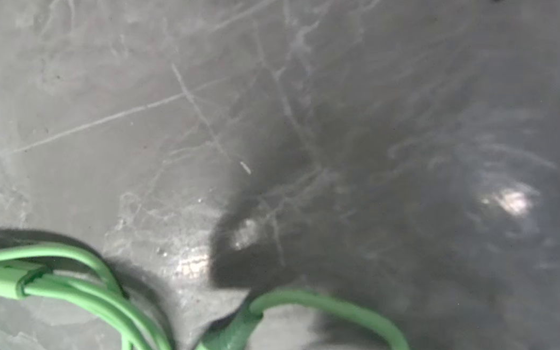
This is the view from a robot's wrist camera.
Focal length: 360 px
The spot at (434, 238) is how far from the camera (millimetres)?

Estimated at 93 millimetres.

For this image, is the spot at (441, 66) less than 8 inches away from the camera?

Yes

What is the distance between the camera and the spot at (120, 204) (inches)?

That's 4.1 inches.

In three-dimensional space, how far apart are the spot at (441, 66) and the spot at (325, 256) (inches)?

Approximately 1.9 inches.

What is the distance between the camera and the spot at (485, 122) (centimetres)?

Around 8.4 centimetres.

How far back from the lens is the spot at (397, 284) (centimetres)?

Close to 9.8 centimetres.

